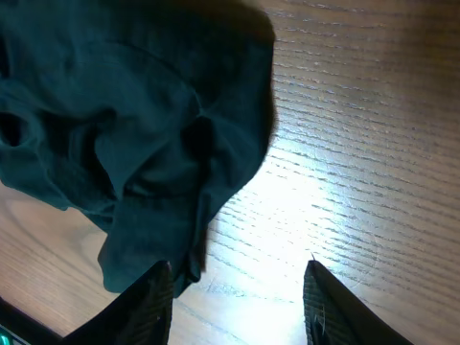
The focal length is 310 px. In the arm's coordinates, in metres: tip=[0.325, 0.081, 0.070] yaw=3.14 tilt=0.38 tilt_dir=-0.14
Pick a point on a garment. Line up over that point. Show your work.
Garment: at (103, 94)
Where the gripper would land: (297, 182)
Error right in the image ~ -0.112 m
Error up in the image ~ 0.043 m
Image right, in the arm's axes = (cos(yaw), sin(yaw)) = (cos(3.14), sin(3.14)) = (-1.000, 0.002)
Image up, in the arm's axes = (-sin(yaw), cos(yaw)) = (-0.002, -1.000)
Move = error right * image right + error up * image up = -0.112 * (-1.000, 0.002) + 0.043 * (-0.002, -1.000) = (0.112, -0.043) m
Goal = tip + move = (0.325, 0.081) + (0.112, -0.043) = (0.437, 0.038) m
Distance to move = sqrt(0.112**2 + (-0.043)**2) = 0.120 m
Lined up to begin with (within 0.02 m)? 0.120 >= 0.02, so no
